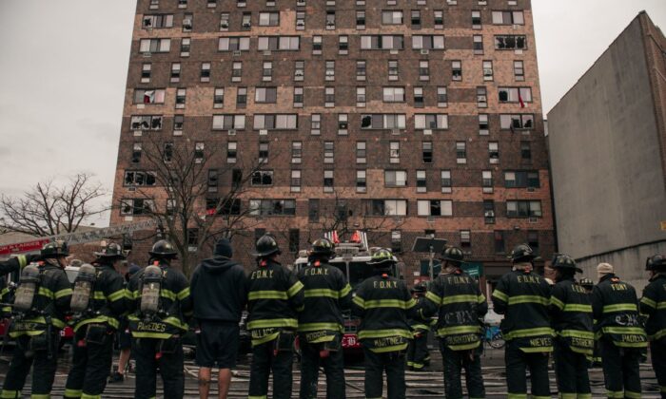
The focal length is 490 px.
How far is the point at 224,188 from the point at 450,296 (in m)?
37.2

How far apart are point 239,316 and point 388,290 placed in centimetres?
216

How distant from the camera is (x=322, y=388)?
9.79 m

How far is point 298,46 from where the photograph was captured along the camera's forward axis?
4519cm

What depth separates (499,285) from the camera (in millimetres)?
7195

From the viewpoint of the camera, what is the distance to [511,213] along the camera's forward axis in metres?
41.5

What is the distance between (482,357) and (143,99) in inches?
1515

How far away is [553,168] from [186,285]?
42205 mm

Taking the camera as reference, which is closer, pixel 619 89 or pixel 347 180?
pixel 619 89

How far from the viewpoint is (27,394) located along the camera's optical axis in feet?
27.1

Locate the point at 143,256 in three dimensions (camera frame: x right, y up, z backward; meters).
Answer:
(-16.30, -4.86, -41.69)

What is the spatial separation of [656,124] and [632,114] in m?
2.66

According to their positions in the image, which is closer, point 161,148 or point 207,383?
point 207,383

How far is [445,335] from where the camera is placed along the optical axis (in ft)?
22.9

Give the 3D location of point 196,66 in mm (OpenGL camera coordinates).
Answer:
(-12669, 12316, -45031)

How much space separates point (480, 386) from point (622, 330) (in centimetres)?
262

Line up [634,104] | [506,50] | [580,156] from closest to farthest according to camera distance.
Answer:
[634,104]
[580,156]
[506,50]

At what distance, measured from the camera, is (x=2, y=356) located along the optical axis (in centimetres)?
1472

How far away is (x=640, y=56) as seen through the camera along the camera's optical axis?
98.4 ft

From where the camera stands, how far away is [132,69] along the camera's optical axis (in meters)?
45.3

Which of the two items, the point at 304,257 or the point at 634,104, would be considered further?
the point at 634,104

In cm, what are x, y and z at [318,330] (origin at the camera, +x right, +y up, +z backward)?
(-20, -181, -673)

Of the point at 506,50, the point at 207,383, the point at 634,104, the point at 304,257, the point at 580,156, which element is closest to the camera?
the point at 207,383
